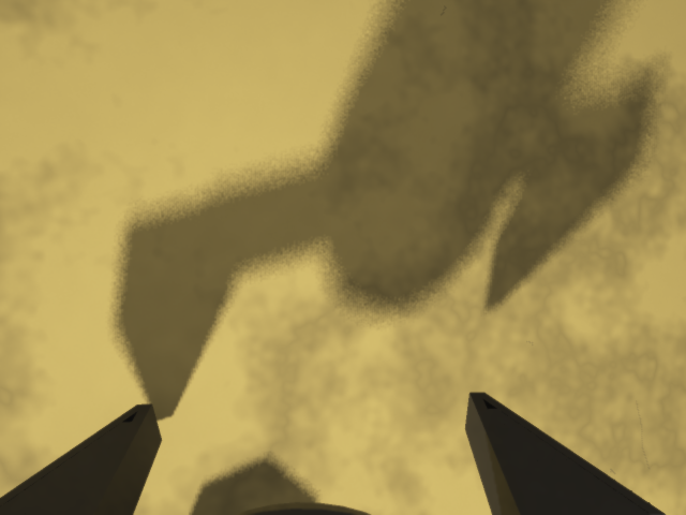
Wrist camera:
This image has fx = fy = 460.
1. The point at (42, 88) - up or down from the gripper's centerline in the wrist image?
up
2. Which way to the point at (543, 151) from the tool tip, left or right?
right
3. Where does the point at (42, 88) sit laterally compared with the fingertips? In cm, please.
left: 9
4. What's the planar correction from the current tool axis to the point at (396, 274)? In cm, please.
right: 3, up: 3
